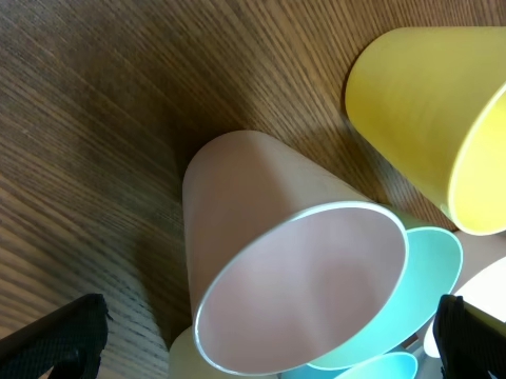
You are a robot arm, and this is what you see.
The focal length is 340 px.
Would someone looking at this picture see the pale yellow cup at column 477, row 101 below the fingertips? no
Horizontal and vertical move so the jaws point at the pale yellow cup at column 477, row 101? 2.4 inches right, 2.0 inches up
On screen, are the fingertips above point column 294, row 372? yes
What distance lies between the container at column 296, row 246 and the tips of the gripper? roughly 2.9 inches
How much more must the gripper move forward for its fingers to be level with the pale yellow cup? roughly 1.2 inches
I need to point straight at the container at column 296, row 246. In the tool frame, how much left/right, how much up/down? 0.5 inches right, 1.0 inches down
